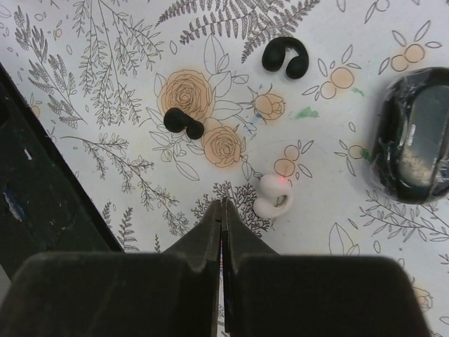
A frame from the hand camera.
L/R offset from the gripper to the white earbud at (275,186): right: 3.3 cm
gap fingertips the black earbud at (273,56): 8.9 cm
the white earbud at (275,186) forward offset from the gripper tips along the tool axis: 2.3 cm
